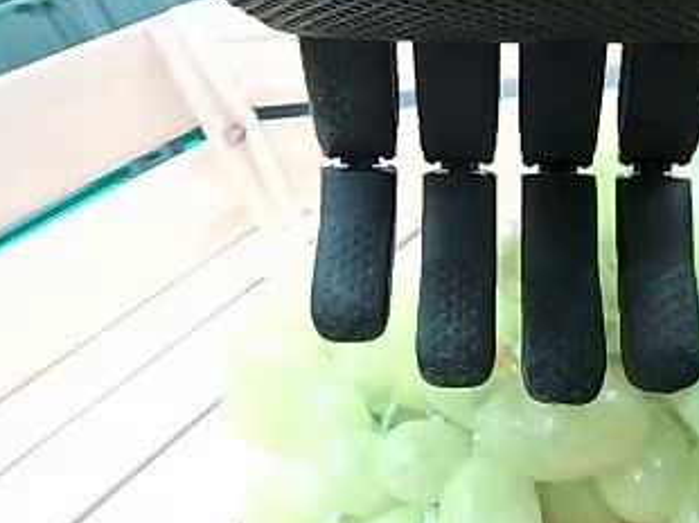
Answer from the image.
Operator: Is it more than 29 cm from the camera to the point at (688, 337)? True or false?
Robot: False.
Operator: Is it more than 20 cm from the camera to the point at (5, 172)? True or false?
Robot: True.
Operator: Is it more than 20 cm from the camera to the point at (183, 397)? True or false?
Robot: True.
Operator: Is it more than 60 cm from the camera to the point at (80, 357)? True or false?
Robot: False.
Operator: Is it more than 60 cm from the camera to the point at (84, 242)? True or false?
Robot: False.
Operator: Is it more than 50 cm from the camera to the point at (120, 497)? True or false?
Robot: False.
